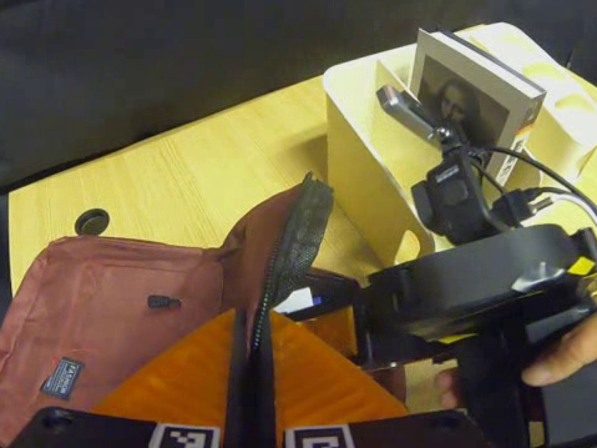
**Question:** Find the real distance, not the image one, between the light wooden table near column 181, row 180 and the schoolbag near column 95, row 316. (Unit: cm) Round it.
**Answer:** 29 centimeters

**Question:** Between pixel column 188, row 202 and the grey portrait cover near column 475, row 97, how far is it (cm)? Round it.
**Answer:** 40 centimeters

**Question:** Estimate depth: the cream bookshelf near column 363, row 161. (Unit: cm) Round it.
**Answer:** 42 centimeters

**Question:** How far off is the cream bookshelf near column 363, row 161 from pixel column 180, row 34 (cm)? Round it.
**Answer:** 30 centimeters

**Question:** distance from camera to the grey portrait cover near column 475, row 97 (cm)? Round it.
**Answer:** 36 centimeters

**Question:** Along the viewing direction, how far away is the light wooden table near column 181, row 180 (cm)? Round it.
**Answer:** 57 centimeters

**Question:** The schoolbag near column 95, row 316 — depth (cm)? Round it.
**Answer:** 34 centimeters

